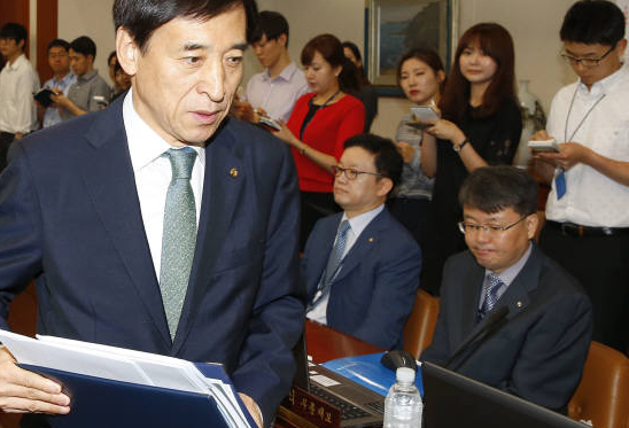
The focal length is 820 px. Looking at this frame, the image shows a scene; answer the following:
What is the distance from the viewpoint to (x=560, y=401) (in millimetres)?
2059

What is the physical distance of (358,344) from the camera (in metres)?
2.40

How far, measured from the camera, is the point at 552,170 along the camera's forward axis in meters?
3.21

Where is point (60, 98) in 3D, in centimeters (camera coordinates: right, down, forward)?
(-186, -85, 594)

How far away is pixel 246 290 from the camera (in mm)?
1250

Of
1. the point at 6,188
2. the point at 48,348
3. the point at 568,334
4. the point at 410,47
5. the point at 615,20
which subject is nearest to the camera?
the point at 48,348

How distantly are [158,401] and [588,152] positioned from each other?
226 cm

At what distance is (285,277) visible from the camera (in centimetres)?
134

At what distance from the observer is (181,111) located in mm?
1164

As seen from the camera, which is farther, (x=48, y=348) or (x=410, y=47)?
(x=410, y=47)

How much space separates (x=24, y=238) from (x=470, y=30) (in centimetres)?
245

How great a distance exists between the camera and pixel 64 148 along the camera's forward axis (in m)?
1.20

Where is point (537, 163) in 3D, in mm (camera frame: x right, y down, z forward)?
(860, -195, 3194)

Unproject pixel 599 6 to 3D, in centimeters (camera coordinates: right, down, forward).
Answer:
(99, -72, 289)

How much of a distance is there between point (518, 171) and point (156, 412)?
173cm

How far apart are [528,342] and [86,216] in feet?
4.41

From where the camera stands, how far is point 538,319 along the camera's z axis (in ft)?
7.01

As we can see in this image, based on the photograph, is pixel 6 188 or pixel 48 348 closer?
pixel 48 348

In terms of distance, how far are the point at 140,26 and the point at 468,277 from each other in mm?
1540

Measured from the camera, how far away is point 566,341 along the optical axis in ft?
6.90

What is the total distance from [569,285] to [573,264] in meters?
0.89

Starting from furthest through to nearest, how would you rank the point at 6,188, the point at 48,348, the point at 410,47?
the point at 410,47
the point at 6,188
the point at 48,348
